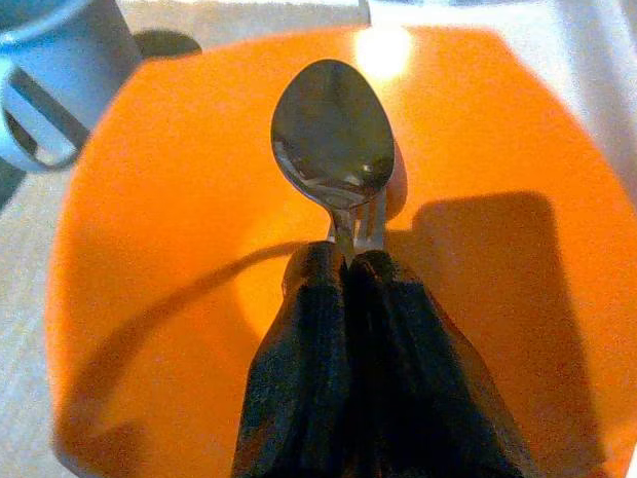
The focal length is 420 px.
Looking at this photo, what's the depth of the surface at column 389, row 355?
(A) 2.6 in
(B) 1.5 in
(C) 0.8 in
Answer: A
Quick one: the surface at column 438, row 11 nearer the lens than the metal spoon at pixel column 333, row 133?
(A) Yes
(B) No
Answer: B
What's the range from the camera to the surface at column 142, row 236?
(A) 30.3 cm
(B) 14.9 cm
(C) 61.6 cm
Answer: B
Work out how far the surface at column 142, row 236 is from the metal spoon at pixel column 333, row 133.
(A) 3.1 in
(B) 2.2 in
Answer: A
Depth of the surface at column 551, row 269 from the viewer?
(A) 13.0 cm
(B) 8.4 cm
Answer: A
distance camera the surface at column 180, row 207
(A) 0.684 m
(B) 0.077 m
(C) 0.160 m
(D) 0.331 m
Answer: C
